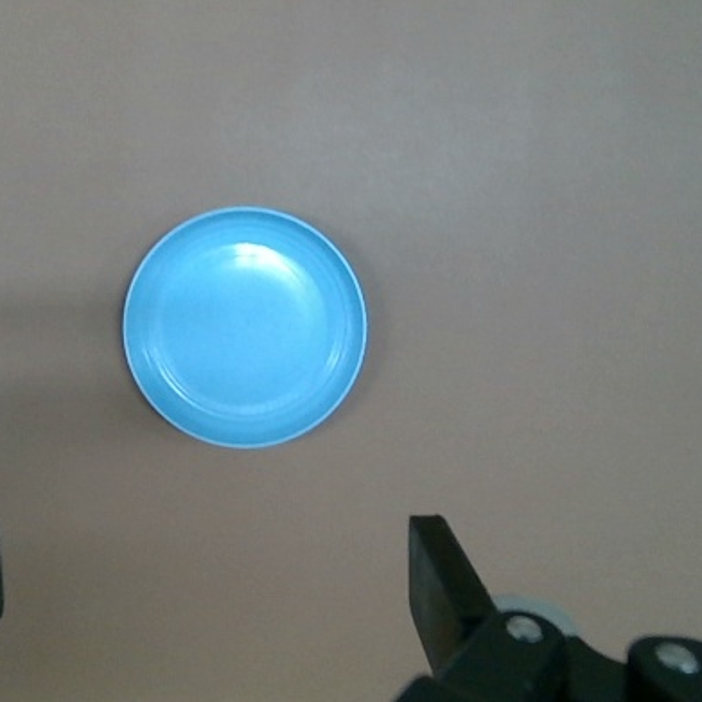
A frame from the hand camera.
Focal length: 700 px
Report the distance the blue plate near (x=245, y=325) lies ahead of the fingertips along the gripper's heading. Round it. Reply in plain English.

Measured along the approach axis, the fingertips are short of the blue plate near (x=245, y=325) by 0.42 meters.

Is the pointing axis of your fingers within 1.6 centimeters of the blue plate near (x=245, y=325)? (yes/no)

No

